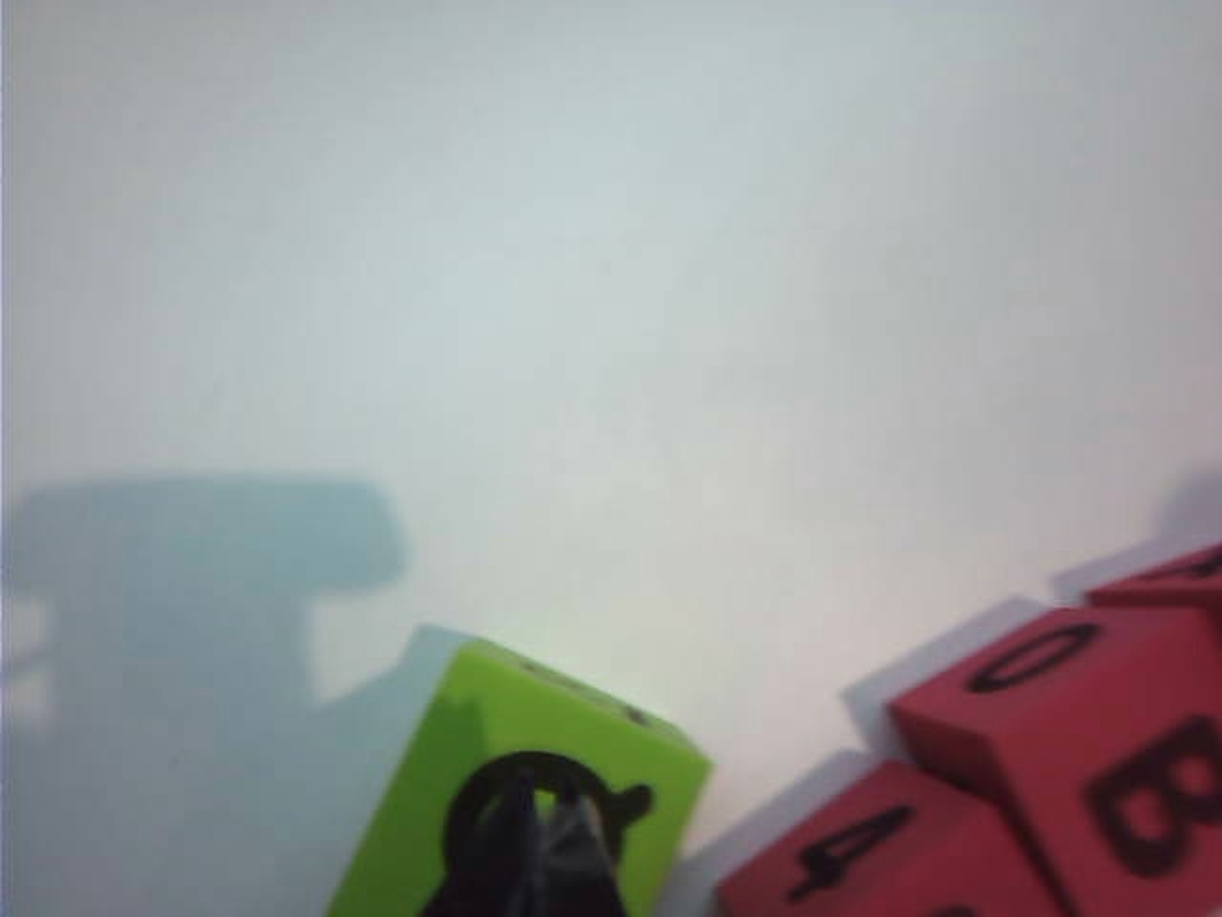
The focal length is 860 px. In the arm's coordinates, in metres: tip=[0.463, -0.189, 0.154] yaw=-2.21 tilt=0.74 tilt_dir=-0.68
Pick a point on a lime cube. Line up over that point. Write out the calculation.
Lime cube: at (411, 812)
Going straight down, the gripper lands at: (560, 755)
Error right in the picture: about -0.025 m
Error up in the picture: about -0.010 m
Picture right, in the arm's axes = (cos(yaw), sin(yaw)) = (cos(-2.21), sin(-2.21)) = (-0.597, -0.803)
Picture up, in the arm's axes = (-sin(yaw), cos(yaw)) = (0.803, -0.597)
Move = error right * picture right + error up * picture up = -0.025 * (-0.597, -0.803) + (-0.010) * (0.803, -0.597) = (0.007, 0.026) m
Goal = tip + move = (0.463, -0.189) + (0.007, 0.026) = (0.470, -0.163) m
Distance to move = sqrt(0.007^2 + 0.026^2) = 0.027 m
Lined up before moving (within 0.02 m)? 0.027 >= 0.02, so no
